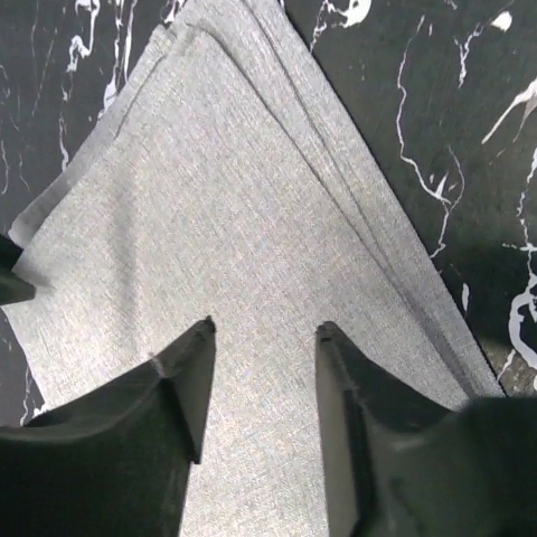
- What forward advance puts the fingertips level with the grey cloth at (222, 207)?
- about 97 mm
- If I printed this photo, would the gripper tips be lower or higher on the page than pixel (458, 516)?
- higher
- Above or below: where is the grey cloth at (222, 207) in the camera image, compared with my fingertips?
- above
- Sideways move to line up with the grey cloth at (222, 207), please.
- left by 23 mm
